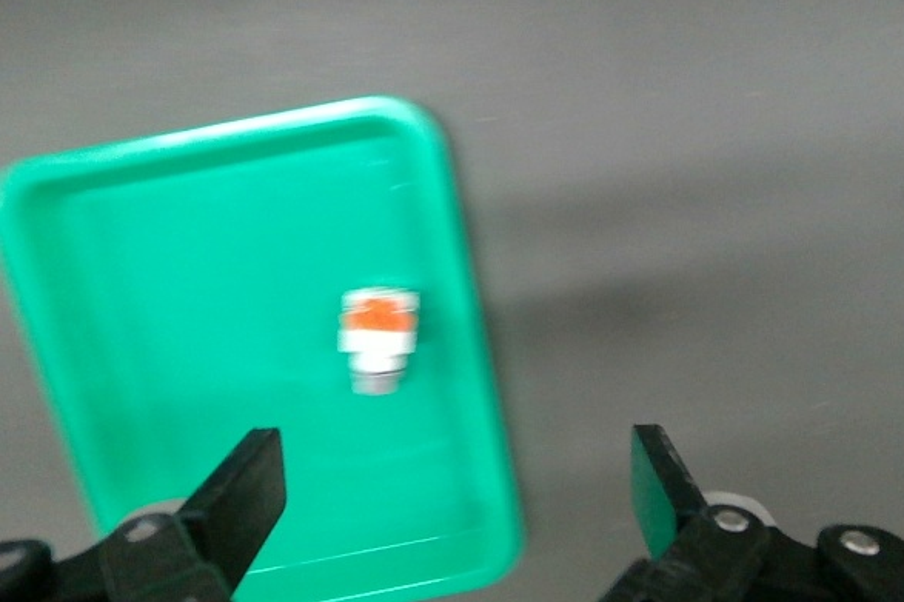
Q1. Tell me the sideways distance I'd have to cover to line up with the shallow green plastic tray @ [182, 264].
A1. Left by 19.1 cm.

Q2. Vertical misalignment, gripper frame, to the shallow green plastic tray @ [182, 264]: how much and which way?
A2. Up by 2.8 cm.

Q3. Depth estimate for the shallow green plastic tray @ [182, 264], please.
A3. ~37.8 cm.

